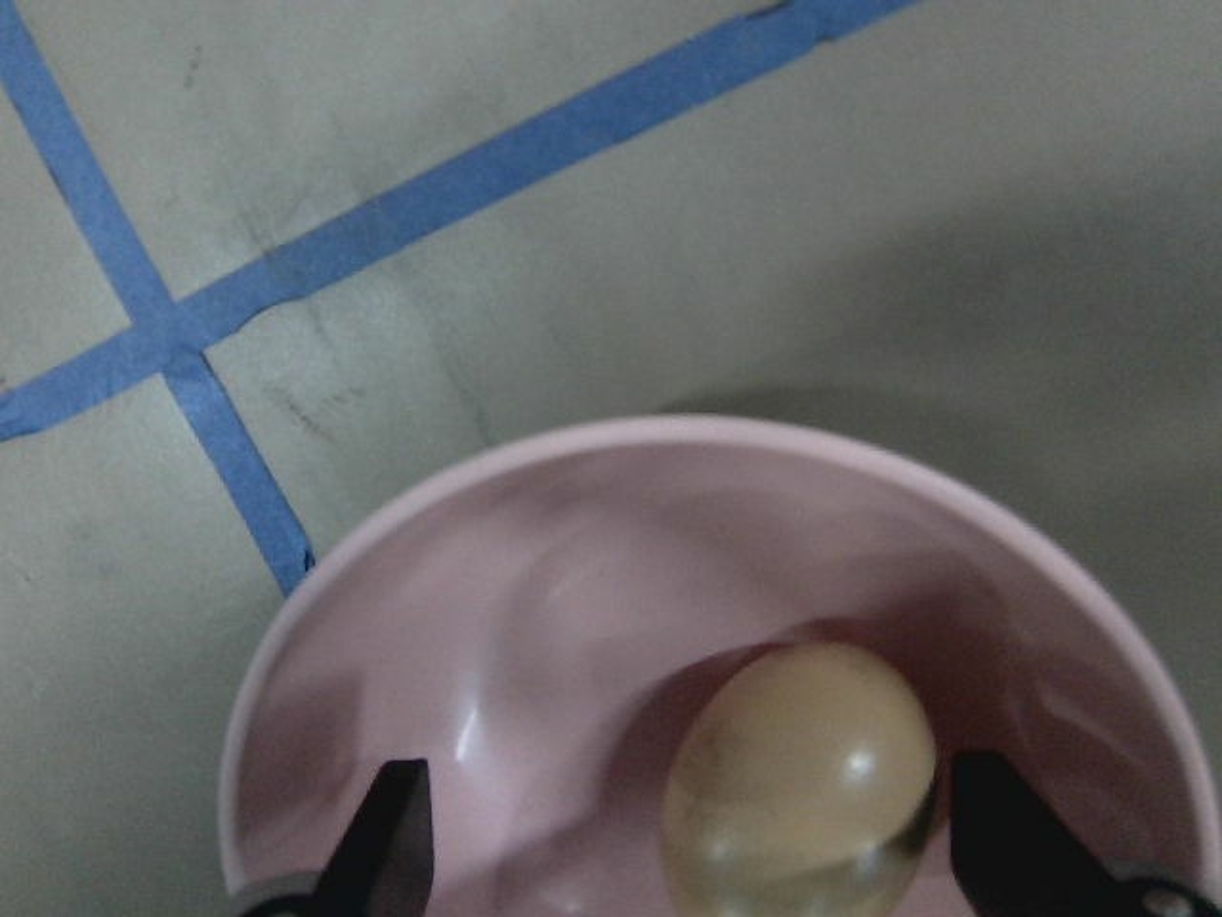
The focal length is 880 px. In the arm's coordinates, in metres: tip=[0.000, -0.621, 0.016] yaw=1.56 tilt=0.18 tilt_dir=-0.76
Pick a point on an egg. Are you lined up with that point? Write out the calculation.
Egg: pixel (799, 782)
Spot straight below the gripper: (684, 778)
Gap right in the image ~ 0.019 m
Gap up in the image ~ 0.011 m
Image right, in the arm's axes = (cos(yaw), sin(yaw)) = (cos(1.56), sin(1.56)) = (0.011, 1.000)
Image up, in the arm's axes = (-sin(yaw), cos(yaw)) = (-1.000, 0.011)
Move = gap right * image right + gap up * image up = 0.019 * (0.011, 1.000) + 0.011 * (-1.000, 0.011) = (-0.011, 0.019) m
Target = tip + move = (0.000, -0.621) + (-0.011, 0.019) = (-0.011, -0.602) m
Length of the move = sqrt((-0.011)**2 + 0.019**2) = 0.022 m
Lined up (within 0.02 m)? 0.022 >= 0.02, so no
